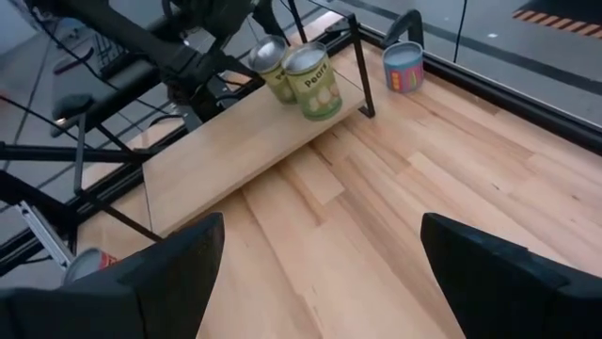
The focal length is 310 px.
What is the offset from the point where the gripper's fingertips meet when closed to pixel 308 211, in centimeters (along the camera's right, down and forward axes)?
(0.4, 3.9, 34.3)

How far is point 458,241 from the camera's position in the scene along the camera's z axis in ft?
0.281

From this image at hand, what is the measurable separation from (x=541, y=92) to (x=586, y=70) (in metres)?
0.220

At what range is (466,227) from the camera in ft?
0.298

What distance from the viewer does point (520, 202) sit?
35.6cm

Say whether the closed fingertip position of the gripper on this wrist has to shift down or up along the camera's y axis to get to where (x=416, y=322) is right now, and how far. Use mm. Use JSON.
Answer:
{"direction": "down", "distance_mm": 140}

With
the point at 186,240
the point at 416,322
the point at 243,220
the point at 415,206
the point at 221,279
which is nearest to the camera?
the point at 186,240

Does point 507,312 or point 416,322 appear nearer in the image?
point 507,312

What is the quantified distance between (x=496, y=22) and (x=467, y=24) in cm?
15.7

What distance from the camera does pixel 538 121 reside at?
40.4cm

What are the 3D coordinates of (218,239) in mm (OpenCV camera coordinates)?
(-26, 22, 99)

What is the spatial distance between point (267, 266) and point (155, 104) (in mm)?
610

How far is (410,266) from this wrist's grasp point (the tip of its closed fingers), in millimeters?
290

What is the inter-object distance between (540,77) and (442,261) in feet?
6.056

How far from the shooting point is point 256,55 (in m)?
0.479

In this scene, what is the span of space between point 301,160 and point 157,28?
1.886ft

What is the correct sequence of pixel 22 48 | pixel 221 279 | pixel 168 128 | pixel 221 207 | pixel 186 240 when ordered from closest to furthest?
1. pixel 186 240
2. pixel 221 279
3. pixel 221 207
4. pixel 168 128
5. pixel 22 48

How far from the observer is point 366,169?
46.1 centimetres

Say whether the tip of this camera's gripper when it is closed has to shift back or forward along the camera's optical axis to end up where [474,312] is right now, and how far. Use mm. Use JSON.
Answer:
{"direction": "back", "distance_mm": 29}

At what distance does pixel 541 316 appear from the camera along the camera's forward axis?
2.41 inches

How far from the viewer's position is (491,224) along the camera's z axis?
0.353 m

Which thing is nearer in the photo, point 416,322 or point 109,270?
point 109,270

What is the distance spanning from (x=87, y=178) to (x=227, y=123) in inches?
15.85

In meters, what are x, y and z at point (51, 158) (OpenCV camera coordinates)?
(-0.432, -0.023, 0.529)

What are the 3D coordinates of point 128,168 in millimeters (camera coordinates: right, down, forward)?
(-365, -9, 652)

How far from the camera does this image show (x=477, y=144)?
42.2 centimetres
